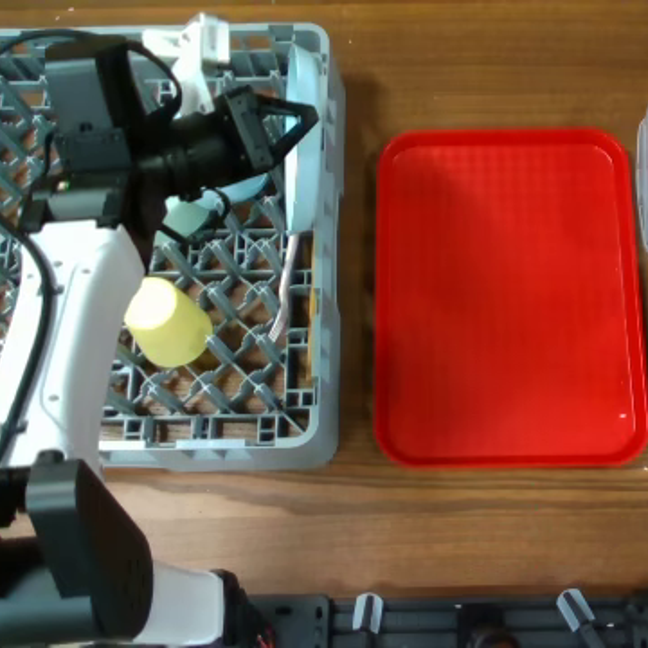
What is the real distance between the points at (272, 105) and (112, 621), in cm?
43.1
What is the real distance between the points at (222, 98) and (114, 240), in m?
0.174
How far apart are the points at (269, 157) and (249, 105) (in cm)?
5.0
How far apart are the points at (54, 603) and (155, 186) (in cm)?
28.7
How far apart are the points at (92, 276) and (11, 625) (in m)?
0.200
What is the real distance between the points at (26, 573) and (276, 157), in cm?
37.9
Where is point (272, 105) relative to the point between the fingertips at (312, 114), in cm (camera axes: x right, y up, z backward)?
-2.7, -0.2, 3.9
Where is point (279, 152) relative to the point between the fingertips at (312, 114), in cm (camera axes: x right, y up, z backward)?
-2.1, -4.2, 4.0
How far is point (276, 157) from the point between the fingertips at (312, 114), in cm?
6.9
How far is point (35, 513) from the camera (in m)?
0.405
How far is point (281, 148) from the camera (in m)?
0.697
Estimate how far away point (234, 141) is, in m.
0.652
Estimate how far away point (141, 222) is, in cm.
55.8
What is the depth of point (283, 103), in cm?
70.7
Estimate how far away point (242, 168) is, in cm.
66.2
